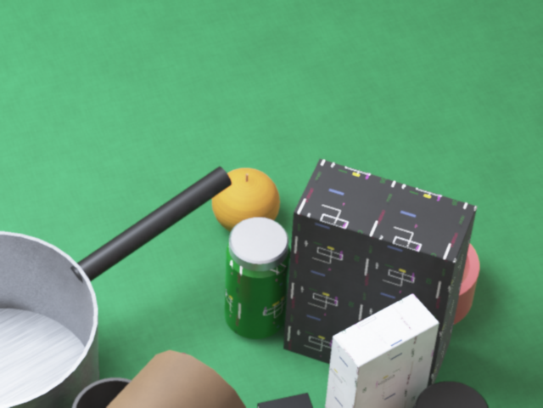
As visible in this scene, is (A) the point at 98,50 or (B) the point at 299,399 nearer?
(B) the point at 299,399

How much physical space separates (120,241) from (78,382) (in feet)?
0.468

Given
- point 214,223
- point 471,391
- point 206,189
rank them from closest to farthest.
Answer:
point 471,391
point 206,189
point 214,223

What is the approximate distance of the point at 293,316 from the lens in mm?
1589

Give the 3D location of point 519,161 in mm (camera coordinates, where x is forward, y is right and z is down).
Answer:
(1808, 268, -45)

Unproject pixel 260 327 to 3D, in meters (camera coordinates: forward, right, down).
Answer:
(1.620, -0.010, 0.119)

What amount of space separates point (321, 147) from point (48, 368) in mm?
403

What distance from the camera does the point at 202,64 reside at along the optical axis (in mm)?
1887

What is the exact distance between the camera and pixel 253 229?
157.3 cm

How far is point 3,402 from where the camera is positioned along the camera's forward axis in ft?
5.175

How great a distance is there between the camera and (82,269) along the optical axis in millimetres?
1544

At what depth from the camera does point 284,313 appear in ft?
5.360

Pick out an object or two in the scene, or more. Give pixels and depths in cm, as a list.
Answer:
- jar (256, 278): 156.1 cm

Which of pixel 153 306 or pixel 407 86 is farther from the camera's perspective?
pixel 407 86

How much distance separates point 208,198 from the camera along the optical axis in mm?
1585

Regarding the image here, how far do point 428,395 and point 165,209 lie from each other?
306mm

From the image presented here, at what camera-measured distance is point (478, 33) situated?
1937 millimetres

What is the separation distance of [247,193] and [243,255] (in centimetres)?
14.2
